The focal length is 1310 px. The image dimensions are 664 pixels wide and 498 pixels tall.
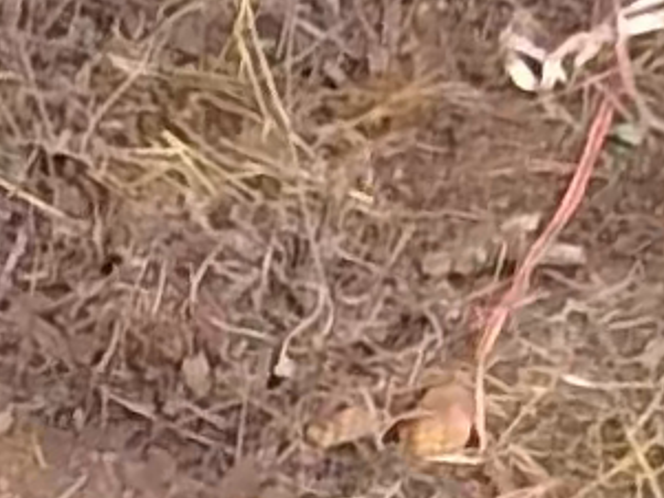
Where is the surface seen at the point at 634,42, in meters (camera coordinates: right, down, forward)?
(0.273, -0.186, 1.173)

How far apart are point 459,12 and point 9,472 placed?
55.6 cm

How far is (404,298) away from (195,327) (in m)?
0.166

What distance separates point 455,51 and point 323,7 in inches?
4.94

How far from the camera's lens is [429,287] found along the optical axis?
102.4 cm

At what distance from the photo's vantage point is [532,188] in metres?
1.104

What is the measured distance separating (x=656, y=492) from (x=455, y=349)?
0.594ft

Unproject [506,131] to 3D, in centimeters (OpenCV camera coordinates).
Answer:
(15.1, -10.2, 112.9)

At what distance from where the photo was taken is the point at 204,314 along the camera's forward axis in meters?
0.954

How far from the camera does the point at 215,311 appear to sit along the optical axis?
955 millimetres

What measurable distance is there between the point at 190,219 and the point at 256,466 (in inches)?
7.95

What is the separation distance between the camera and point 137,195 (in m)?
1.038

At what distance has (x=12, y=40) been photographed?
1.015 metres

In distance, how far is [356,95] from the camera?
1110 millimetres

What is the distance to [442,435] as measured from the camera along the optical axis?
943 mm

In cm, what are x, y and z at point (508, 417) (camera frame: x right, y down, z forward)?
(13.4, 12.8, 99.2)

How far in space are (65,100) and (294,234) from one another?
0.216m

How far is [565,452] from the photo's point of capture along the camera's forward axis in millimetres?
962
